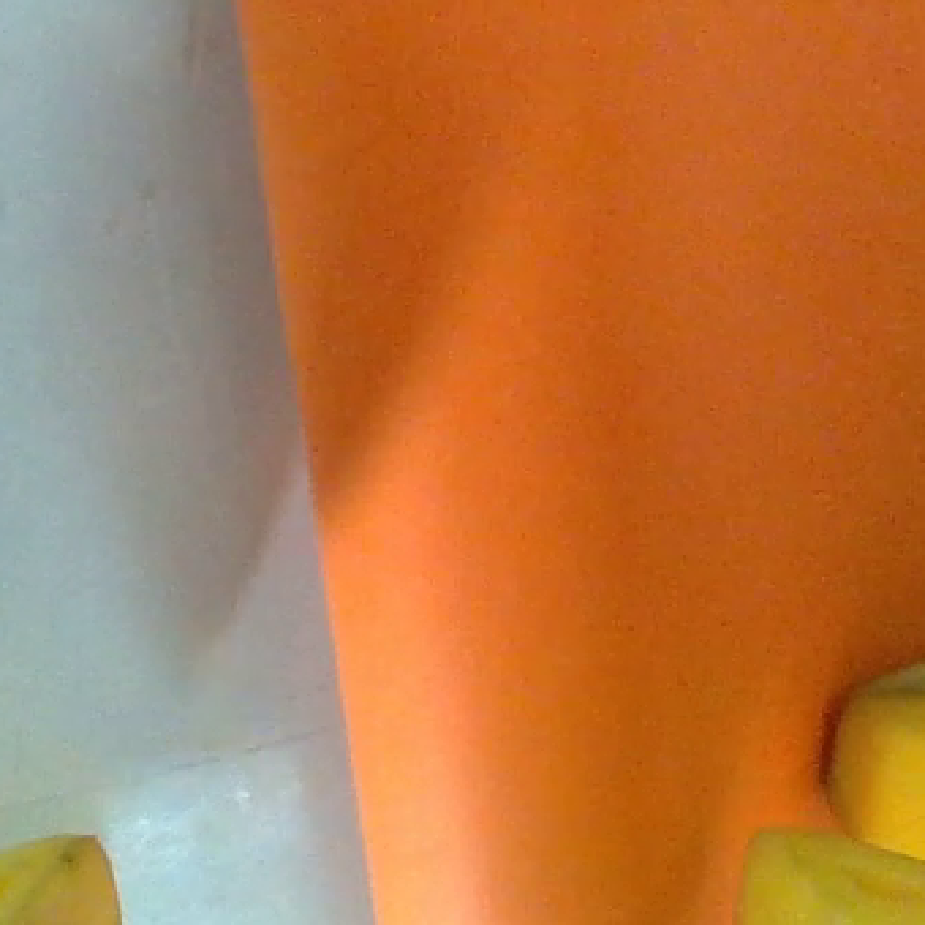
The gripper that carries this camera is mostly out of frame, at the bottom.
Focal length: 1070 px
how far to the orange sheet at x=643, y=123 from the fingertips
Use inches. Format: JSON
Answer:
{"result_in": 2.7}
